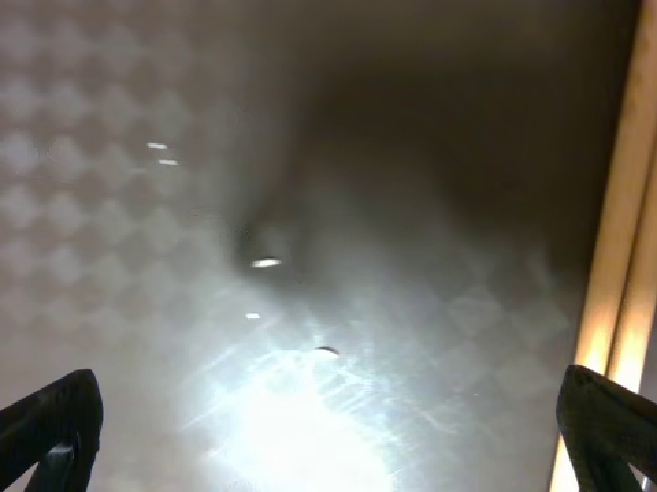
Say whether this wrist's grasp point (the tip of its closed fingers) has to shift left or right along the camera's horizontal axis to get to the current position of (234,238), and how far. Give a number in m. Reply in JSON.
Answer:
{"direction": "left", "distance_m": 0.029}

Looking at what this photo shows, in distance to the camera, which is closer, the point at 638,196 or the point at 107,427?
the point at 638,196

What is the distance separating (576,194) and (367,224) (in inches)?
2.19

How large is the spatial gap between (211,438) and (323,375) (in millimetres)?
47

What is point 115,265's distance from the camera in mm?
146

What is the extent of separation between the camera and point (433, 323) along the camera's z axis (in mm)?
128

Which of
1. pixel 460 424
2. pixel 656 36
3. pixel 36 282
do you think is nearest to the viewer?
pixel 656 36

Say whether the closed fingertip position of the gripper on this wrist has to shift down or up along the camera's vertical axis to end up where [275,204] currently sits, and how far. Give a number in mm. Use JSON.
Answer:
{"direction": "up", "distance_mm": 47}

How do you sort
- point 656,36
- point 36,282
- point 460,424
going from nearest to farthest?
1. point 656,36
2. point 460,424
3. point 36,282

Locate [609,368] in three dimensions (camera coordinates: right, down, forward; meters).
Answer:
(0.076, 0.033, 0.118)

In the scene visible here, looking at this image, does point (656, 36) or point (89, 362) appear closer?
point (656, 36)

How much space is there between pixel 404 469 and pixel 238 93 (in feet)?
0.408

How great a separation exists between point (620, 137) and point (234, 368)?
128mm

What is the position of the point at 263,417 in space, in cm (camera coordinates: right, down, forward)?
(-2.1, 5.6, 14.5)

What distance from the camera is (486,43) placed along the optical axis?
11.2 centimetres

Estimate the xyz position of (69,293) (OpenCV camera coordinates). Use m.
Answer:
(-0.089, 0.016, 0.152)

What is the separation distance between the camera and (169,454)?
155 millimetres

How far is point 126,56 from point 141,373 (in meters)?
0.102

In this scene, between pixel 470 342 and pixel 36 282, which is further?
pixel 36 282

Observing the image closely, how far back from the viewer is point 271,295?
0.137 metres

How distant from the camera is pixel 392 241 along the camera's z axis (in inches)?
4.94

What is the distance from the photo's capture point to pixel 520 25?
0.360 ft

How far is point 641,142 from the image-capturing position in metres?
0.107

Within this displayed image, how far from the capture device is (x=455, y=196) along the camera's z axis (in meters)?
0.120

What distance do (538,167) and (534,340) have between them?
0.048m

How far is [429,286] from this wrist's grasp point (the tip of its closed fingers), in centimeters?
4.8

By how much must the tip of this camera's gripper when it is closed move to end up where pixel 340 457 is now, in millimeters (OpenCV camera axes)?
(3, 33, 47)
